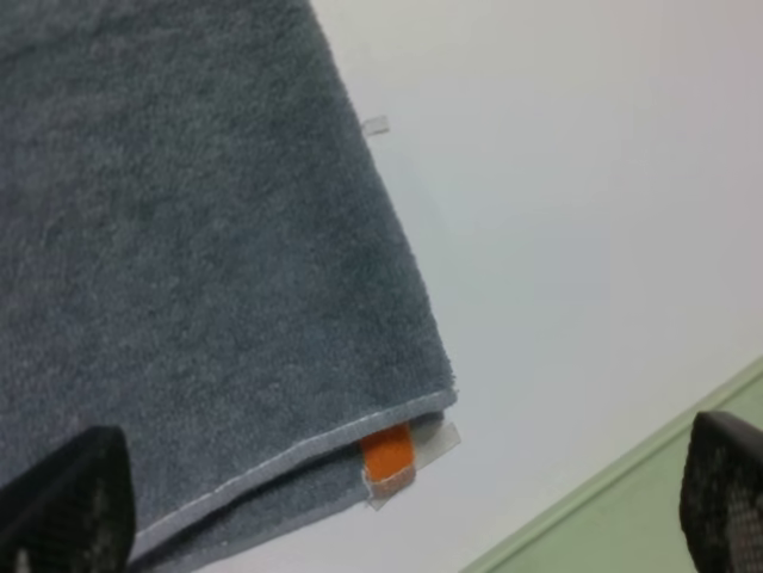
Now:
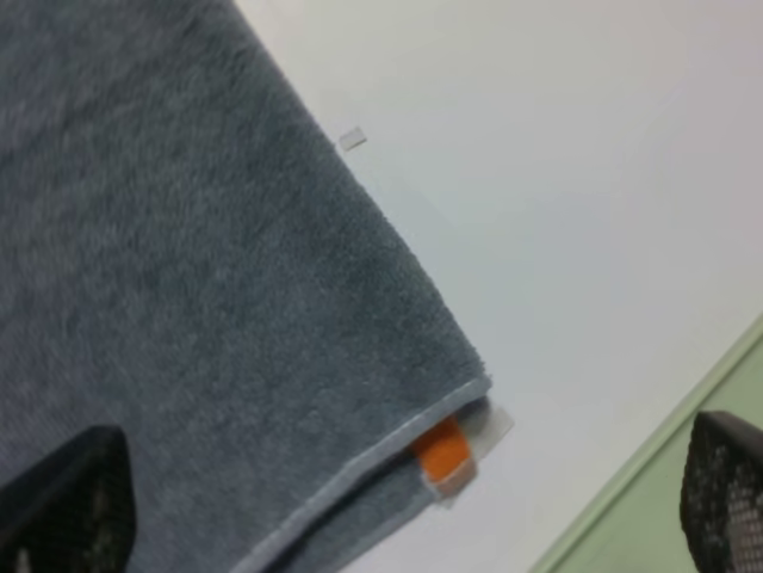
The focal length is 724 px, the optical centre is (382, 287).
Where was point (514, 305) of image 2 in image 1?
[489, 328]
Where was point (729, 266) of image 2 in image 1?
[692, 343]
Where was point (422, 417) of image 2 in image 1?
[382, 415]
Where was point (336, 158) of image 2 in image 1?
[362, 140]
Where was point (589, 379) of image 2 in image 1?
[541, 416]
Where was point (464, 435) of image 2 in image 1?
[412, 441]
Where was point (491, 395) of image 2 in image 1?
[449, 410]
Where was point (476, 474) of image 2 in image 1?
[412, 482]
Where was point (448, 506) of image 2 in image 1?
[377, 507]
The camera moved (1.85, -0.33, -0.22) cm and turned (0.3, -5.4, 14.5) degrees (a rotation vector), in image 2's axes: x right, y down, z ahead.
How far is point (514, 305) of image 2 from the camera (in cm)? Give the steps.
In image 1: (489, 328)
Lens distortion: small
Corrected for the turn = (489, 328) rotated by (-0.3, 5.4, -14.5) degrees = (567, 295)
Parallax in x = 567 − 514 = 53 px
Pixels from centre = 567 − 382 = 185 px
Depth = (focal length × move right − pixels from centre × move ahead) / parallax = (724 × 1.85 − 185 × (-0.22)) / 53 = (1339.4 − (-40.7)) / 53 = 1380.1 / 53 = 26.0 cm
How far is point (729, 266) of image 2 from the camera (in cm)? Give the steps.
In image 1: (692, 343)
Lens distortion: small
Corrected for the turn = (692, 343) rotated by (-0.3, 5.4, -14.5) degrees = (781, 257)
Parallax in x = 781 − 729 = 52 px
Pixels from centre = 781 − 382 = 399 px
Depth = (focal length × move right − pixels from centre × move ahead) / parallax = (724 × 1.85 − 399 × (-0.22)) / 52 = (1339.4 − (-87.78)) / 52 = 1427.18 / 52 = 27.4 cm
